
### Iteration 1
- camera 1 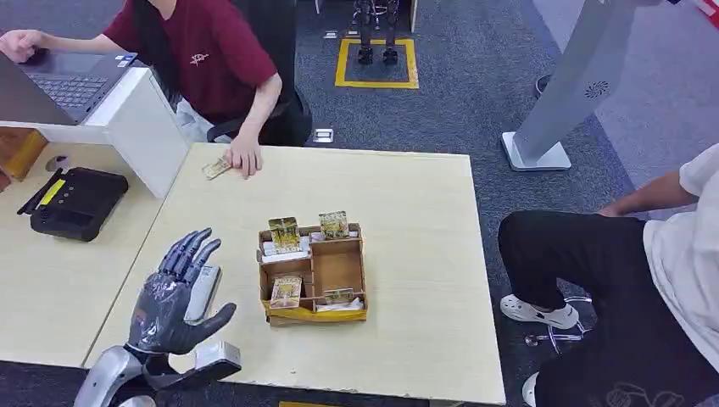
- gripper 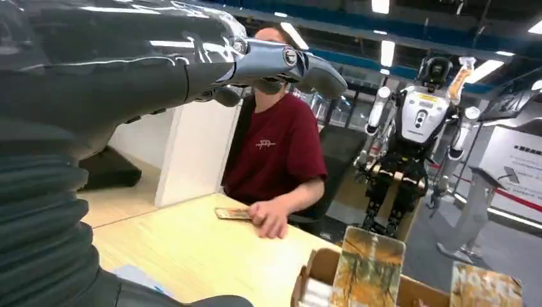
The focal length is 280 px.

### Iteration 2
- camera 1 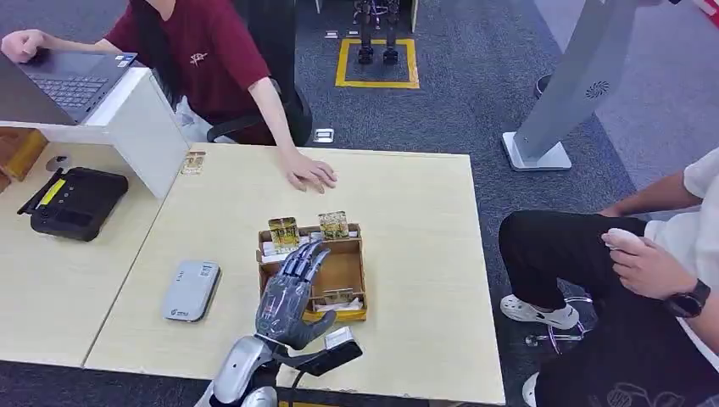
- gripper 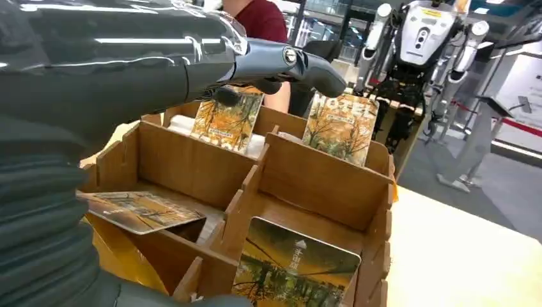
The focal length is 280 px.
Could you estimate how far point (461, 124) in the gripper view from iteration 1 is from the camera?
1.75 m
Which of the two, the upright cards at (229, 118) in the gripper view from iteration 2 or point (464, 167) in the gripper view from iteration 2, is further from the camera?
point (464, 167) in the gripper view from iteration 2
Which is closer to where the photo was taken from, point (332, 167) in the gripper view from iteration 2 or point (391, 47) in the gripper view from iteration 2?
point (332, 167) in the gripper view from iteration 2
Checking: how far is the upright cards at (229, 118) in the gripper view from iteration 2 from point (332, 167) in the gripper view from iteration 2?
0.10 m
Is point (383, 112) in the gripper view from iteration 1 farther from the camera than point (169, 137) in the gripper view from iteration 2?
yes
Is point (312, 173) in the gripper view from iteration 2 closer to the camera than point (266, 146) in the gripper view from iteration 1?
yes
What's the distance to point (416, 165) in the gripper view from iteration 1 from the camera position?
1.86 m
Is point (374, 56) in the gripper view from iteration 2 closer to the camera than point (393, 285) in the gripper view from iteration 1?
no
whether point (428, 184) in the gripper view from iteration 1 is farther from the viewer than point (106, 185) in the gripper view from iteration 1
yes
